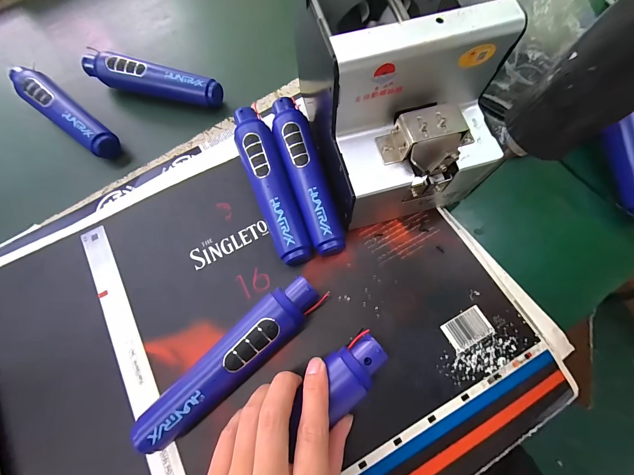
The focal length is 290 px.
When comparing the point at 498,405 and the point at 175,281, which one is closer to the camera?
the point at 498,405

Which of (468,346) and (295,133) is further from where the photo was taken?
(295,133)

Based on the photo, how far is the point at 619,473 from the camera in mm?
751

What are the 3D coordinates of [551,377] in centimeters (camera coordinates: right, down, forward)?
(19.7, 11.8, 24.5)

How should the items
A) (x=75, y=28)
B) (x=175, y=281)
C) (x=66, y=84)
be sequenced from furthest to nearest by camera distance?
(x=75, y=28) > (x=66, y=84) > (x=175, y=281)

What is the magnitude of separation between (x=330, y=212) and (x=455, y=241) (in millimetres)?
126

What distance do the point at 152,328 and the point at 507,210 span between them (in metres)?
0.389

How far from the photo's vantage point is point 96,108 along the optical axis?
0.394m

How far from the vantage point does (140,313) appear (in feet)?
0.908

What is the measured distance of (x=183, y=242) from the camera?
300 millimetres

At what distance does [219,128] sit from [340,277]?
0.229 metres

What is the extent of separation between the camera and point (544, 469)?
2.726 ft

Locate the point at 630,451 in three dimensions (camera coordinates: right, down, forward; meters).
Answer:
(0.805, 0.550, 0.748)

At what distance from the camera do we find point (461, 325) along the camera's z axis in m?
0.258

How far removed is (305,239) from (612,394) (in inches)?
40.99

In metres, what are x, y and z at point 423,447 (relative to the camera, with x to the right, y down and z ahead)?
(0.085, 0.167, 0.230)

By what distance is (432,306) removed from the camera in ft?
0.870

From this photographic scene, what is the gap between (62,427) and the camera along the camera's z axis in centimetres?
25.7

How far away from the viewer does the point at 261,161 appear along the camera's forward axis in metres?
0.283

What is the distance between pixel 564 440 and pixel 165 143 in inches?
48.63

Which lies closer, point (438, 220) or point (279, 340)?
point (279, 340)

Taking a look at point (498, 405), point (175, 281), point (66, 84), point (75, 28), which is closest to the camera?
point (498, 405)
